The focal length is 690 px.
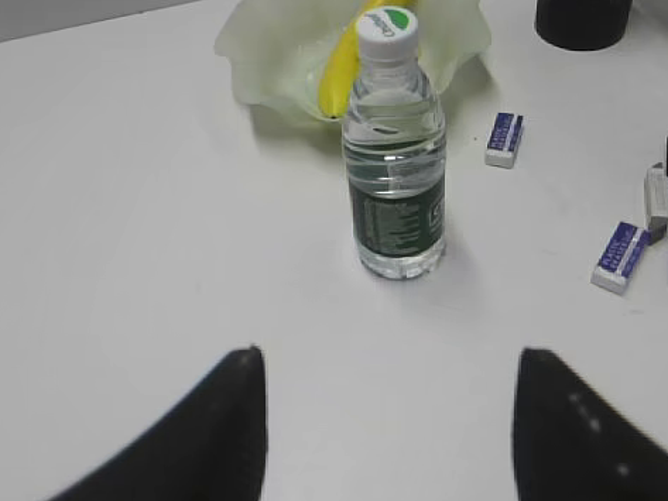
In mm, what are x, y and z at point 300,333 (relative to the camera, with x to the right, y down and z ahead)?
(-20, 50, 428)

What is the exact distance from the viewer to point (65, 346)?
1.448 feet

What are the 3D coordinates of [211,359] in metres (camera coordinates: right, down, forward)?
(-0.073, 0.064, 0.423)

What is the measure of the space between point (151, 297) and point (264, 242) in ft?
0.264

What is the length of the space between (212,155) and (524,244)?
0.808 ft

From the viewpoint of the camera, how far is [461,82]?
0.565 metres

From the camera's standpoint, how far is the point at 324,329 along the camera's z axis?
0.427 metres

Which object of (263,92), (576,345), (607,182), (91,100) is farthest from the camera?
(91,100)

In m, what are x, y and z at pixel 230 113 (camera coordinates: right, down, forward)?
(-0.085, -0.113, 0.571)

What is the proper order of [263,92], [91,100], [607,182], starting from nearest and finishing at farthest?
[607,182] < [263,92] < [91,100]

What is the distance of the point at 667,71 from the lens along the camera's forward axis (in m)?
0.547

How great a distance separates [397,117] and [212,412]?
27.6cm

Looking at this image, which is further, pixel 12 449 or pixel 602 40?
pixel 602 40

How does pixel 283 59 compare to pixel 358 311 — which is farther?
pixel 283 59

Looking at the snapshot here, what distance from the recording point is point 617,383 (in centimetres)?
38.3

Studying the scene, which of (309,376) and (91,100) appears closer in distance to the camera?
(309,376)

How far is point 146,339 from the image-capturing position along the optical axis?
43.8cm

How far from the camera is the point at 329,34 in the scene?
0.615m

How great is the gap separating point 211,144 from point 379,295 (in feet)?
0.657

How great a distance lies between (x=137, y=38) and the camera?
65.6 centimetres

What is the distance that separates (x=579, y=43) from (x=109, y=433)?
46.5 cm

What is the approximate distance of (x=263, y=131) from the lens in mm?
551

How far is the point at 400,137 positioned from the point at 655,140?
0.809 ft
